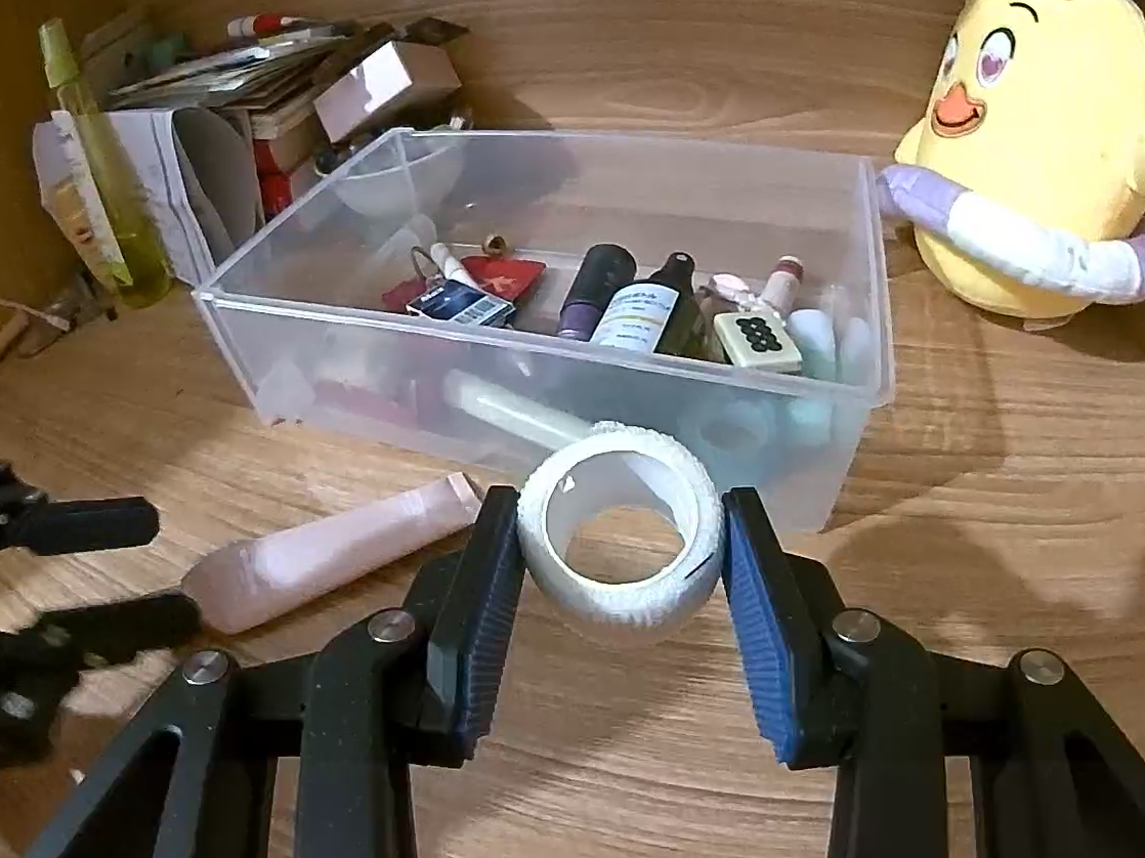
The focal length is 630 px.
**Question:** Which way in the image should the yellow-green bottle @ (101, 168) be dragged so it ends up nearer the white tape roll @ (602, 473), right or left? Format: JSON
**Answer:** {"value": "right"}

**Question:** Which would survive longer if the image were gradually cropped from the right: the yellow-green bottle @ (101, 168) or the yellow chick plush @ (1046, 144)? Format: JSON
**Answer:** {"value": "the yellow-green bottle"}

**Question:** Would the yellow chick plush have to move leftward in the image to sit directly above or below the white tape roll? Format: JSON
**Answer:** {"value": "yes"}

**Question:** Suppose a cable pulls the white tape roll and the yellow-green bottle @ (101, 168) toward the lens at the same speed. Does the white tape roll arrive first? Format: JSON
**Answer:** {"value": "yes"}

